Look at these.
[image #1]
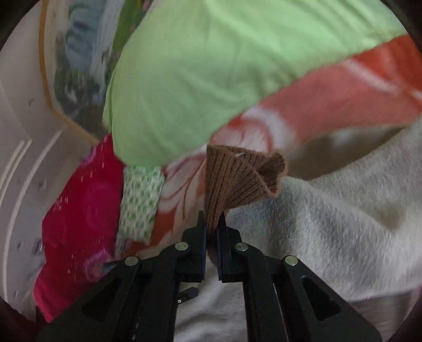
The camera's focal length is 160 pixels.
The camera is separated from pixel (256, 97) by 0.294 m.
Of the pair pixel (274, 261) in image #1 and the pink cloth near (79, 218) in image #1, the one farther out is the pink cloth near (79, 218) in image #1.
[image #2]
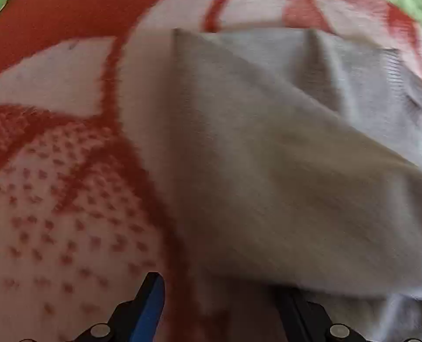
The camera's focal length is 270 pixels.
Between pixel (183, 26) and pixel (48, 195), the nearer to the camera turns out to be pixel (48, 195).
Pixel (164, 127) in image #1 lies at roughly 0.432 m from the camera.
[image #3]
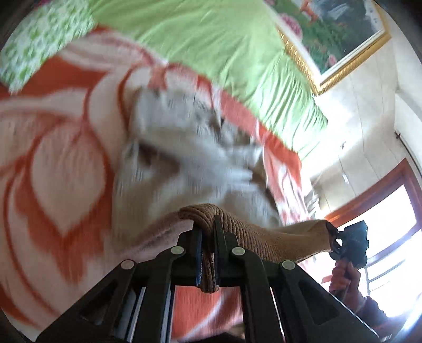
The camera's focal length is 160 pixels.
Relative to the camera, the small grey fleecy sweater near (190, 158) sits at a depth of 0.348 m.
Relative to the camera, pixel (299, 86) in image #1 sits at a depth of 0.234 m.
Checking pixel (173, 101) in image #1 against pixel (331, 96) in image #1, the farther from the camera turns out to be pixel (173, 101) in image #1.
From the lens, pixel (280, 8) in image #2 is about 0.254 m away.
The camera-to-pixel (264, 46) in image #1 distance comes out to 0.194 m.
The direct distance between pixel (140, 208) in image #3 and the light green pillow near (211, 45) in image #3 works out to 0.506 m.
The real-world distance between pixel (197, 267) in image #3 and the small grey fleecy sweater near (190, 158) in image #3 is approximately 0.292 m.
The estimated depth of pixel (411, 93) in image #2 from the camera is 0.243 m.
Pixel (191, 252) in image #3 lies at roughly 0.079 m from the camera.
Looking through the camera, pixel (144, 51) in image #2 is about 0.206 m away.
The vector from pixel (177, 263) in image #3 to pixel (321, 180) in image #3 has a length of 2.123 m.
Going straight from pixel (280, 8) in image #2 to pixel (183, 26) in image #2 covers 0.116 m.
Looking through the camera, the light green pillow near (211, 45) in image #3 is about 0.394 m away.
